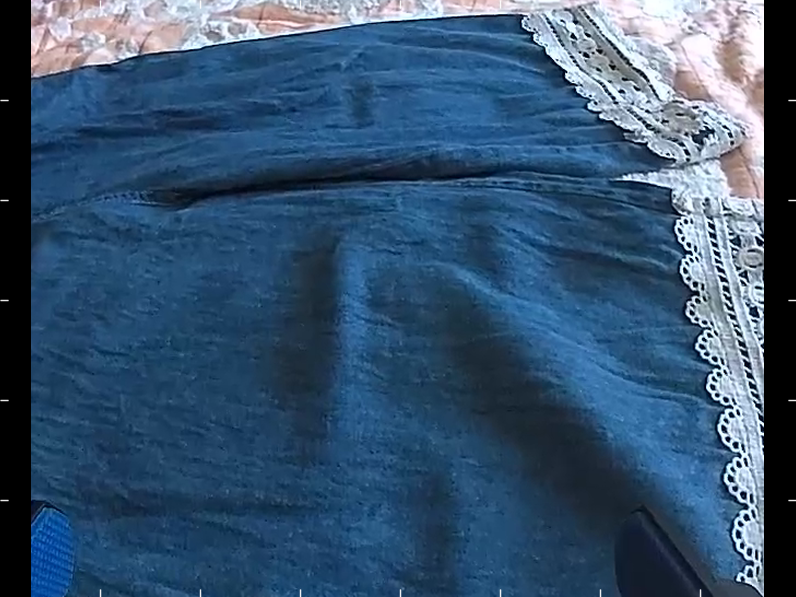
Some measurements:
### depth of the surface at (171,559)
19.5cm

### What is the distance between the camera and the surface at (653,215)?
28.2cm

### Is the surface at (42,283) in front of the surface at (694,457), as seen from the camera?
no

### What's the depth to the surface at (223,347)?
24.8cm

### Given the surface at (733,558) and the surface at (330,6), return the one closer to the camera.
the surface at (733,558)

